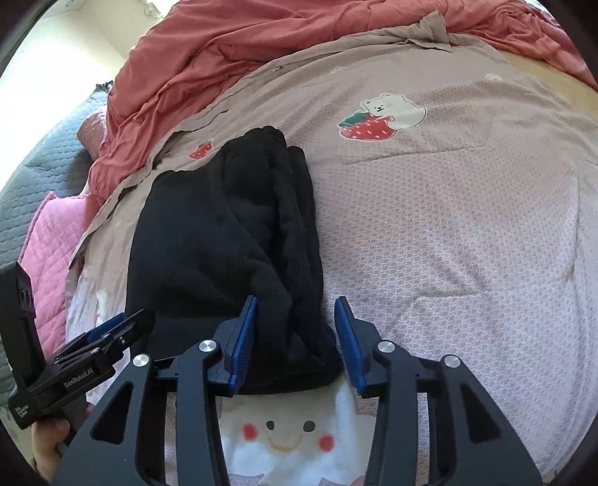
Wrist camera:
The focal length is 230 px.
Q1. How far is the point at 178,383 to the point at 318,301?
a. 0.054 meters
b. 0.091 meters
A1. b. 0.091 meters

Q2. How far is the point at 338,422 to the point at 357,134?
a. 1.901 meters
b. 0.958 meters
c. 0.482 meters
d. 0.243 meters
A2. d. 0.243 meters

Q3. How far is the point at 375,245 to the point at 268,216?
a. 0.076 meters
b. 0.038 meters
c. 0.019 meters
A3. a. 0.076 meters

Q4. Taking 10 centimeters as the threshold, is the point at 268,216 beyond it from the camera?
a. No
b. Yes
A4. b. Yes

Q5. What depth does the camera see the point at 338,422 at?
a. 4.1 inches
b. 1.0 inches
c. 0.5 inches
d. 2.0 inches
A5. a. 4.1 inches

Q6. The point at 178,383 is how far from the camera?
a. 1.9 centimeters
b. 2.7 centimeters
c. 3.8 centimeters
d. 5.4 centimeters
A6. d. 5.4 centimeters

